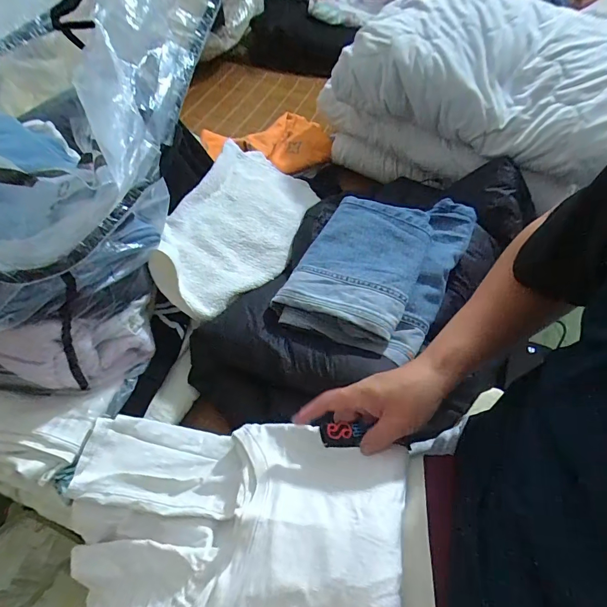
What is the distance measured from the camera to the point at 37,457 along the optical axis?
17.46 inches

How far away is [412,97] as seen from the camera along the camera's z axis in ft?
2.14

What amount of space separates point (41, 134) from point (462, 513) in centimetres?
63.9

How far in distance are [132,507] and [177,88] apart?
429 mm

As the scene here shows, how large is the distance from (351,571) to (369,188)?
697 mm

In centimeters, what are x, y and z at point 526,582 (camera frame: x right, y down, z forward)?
(16.2, 20.3, 29.0)

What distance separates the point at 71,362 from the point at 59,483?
0.444 feet

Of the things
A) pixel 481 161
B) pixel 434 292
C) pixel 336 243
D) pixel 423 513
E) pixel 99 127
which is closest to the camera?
pixel 99 127

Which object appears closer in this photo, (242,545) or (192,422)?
(242,545)

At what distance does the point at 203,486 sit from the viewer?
1.489ft

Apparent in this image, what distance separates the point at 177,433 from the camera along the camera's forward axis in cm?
48.8

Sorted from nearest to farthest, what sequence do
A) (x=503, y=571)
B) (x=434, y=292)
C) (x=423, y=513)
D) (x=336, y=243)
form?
1. (x=503, y=571)
2. (x=423, y=513)
3. (x=434, y=292)
4. (x=336, y=243)

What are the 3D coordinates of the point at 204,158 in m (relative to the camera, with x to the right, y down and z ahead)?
(-0.162, -0.237, 0.651)

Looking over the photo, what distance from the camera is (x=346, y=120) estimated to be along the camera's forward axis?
0.76m

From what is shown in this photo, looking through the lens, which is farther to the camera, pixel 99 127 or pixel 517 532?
pixel 517 532

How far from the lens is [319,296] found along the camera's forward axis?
510mm

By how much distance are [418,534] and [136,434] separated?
1.082 feet

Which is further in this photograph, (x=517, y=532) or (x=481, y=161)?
(x=481, y=161)

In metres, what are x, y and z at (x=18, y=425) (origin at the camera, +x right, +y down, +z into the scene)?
(-0.330, 0.141, 0.461)

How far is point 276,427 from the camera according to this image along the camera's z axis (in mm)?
453

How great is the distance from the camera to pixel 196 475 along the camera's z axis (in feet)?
1.51

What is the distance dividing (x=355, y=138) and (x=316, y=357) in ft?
1.68

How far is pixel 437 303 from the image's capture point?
51.6cm
